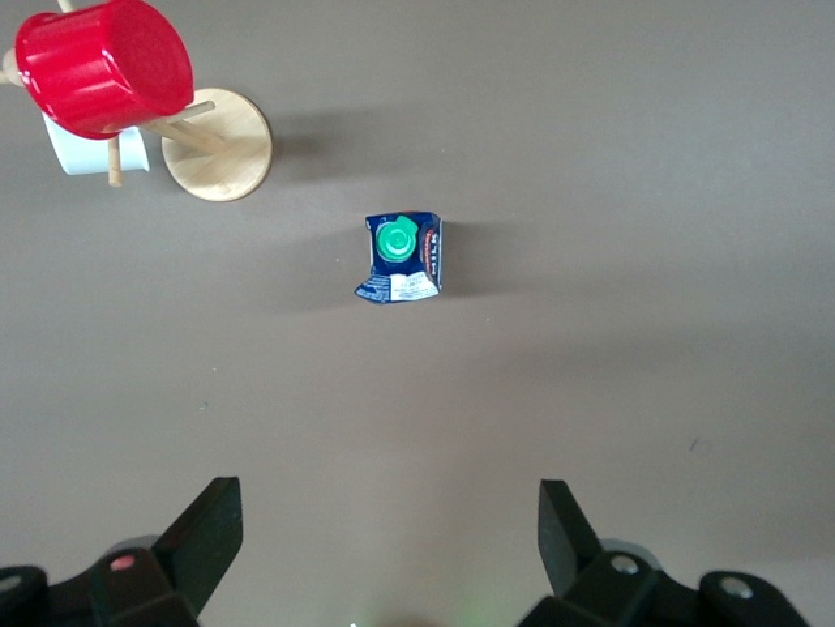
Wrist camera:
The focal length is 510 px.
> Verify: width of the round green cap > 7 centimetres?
no
